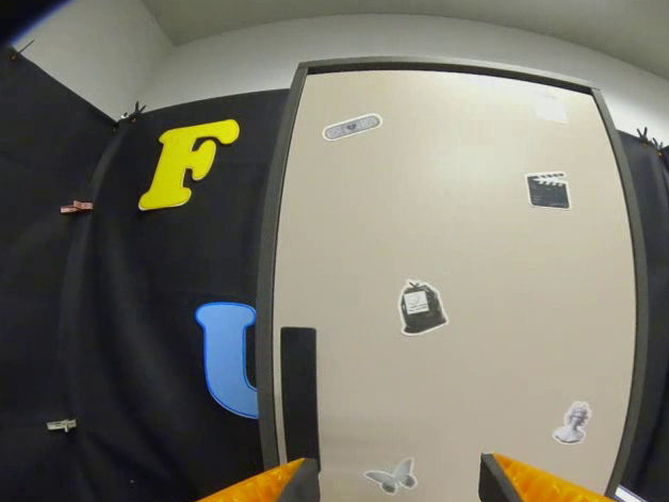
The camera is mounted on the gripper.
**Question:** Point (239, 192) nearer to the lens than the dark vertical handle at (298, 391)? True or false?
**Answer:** false

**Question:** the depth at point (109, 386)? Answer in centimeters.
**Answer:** about 72.4 cm

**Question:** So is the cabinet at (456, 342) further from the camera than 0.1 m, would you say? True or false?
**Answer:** true

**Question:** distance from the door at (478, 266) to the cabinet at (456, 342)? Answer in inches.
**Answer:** about 3.0 in

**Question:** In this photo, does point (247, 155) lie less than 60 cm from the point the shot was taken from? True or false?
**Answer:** false

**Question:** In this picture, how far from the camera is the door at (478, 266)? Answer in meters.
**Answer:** about 0.278 m

